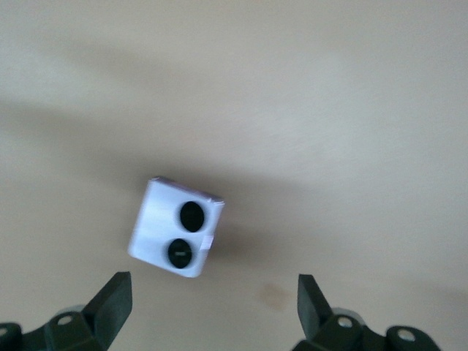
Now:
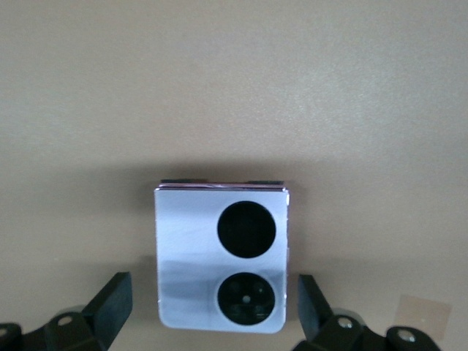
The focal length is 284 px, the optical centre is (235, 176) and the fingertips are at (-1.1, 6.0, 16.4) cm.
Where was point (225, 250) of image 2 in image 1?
[177, 224]
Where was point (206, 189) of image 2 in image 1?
[177, 189]
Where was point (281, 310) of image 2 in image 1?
[198, 266]
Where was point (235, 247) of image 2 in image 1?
[182, 223]
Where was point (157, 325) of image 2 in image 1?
[127, 254]
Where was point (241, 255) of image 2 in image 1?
[184, 229]
